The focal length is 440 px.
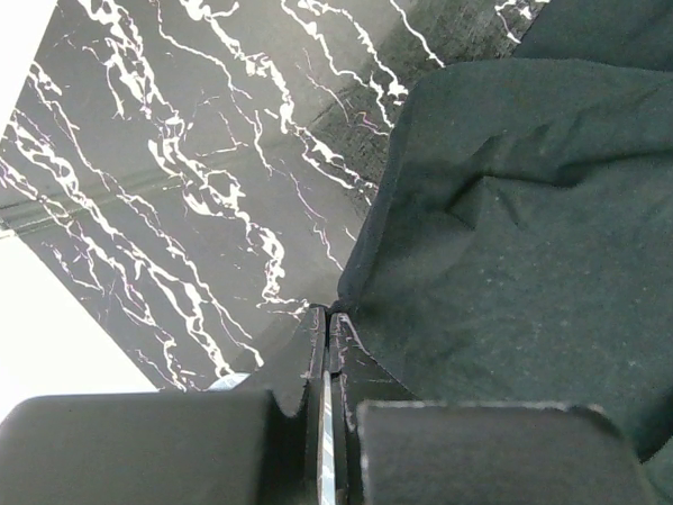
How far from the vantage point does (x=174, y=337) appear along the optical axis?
442 millimetres

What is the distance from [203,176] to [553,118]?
25.9cm

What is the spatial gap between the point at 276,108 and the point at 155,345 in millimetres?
286

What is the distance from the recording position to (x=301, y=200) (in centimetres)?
33.7

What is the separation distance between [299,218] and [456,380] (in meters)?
0.17

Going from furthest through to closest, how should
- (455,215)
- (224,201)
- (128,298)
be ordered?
(128,298), (224,201), (455,215)

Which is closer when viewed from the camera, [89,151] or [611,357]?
[611,357]

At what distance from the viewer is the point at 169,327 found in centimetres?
44.0

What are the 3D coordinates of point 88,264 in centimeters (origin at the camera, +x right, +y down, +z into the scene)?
(-25.8, 1.3, 45.1)

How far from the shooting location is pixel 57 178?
0.42 metres

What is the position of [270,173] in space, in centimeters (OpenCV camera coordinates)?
(-5.1, -6.0, 33.9)

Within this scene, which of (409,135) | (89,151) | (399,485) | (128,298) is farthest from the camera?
(128,298)

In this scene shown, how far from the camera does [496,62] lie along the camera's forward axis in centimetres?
23.4

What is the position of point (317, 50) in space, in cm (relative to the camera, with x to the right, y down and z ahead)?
(-1.3, -13.5, 29.4)

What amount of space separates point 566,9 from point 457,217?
0.13m

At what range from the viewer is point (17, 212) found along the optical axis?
1.516 ft

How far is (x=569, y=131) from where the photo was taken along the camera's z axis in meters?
0.25

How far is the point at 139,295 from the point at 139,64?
0.22 m

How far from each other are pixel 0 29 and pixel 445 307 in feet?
1.32

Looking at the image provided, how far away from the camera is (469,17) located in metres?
0.26

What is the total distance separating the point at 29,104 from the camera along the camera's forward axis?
0.40 m

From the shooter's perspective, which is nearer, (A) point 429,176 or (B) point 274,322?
(A) point 429,176
